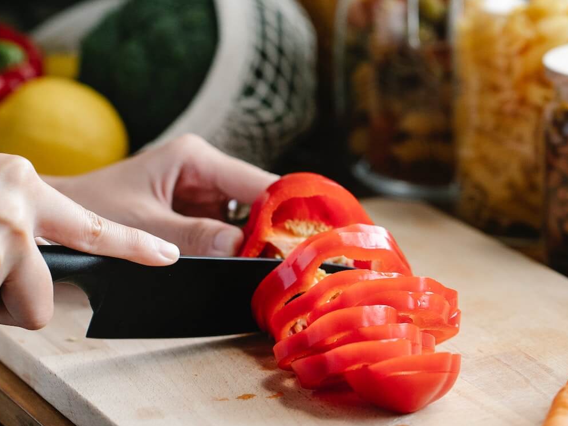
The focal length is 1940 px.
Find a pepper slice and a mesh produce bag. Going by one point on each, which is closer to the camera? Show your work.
Pepper slice: at (319, 252), depth ≈ 99.9 cm
Mesh produce bag: at (244, 50), depth ≈ 130.4 cm
Comparison: 99.9 < 130.4
Closer: pepper slice
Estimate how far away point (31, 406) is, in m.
1.015
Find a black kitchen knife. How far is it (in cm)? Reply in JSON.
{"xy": [163, 293], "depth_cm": 101.8}
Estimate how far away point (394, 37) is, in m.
1.273
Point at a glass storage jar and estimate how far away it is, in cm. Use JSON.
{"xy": [404, 40], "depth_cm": 126.9}
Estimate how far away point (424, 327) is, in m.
0.994
